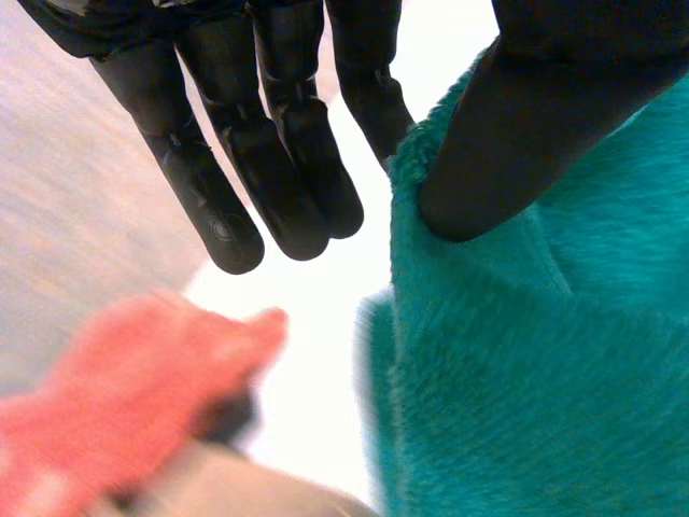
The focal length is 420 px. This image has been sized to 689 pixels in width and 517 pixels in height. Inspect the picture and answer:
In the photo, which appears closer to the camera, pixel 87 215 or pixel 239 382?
pixel 239 382

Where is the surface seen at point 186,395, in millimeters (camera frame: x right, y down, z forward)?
(-114, 96, 303)

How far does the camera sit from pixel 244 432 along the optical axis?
0.984 feet

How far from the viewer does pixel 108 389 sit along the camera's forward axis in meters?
0.290

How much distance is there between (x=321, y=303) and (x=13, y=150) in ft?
1.381

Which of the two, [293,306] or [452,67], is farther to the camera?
[452,67]

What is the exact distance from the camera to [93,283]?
547 mm

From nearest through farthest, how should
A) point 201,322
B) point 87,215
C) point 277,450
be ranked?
1. point 277,450
2. point 201,322
3. point 87,215

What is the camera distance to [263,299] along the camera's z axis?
41.6 cm

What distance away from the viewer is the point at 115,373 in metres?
0.290

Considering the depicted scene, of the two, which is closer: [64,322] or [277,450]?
[277,450]

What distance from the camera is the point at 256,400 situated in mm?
317

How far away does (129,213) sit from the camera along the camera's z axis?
553 mm

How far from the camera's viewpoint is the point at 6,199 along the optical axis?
0.487m

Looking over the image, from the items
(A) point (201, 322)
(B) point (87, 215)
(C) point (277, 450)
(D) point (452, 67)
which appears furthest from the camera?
(B) point (87, 215)

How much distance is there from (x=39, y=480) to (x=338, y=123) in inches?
19.88

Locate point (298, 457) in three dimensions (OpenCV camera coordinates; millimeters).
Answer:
(-28, 118, 255)

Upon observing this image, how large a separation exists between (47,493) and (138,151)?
1.357ft

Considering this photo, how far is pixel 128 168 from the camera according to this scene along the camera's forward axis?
543 mm

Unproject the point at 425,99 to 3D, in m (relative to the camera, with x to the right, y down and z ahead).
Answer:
(0.084, -0.170, 0.440)

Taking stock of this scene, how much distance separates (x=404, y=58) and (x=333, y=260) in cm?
35.4

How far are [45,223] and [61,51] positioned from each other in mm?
202

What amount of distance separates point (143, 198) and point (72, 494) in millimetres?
391
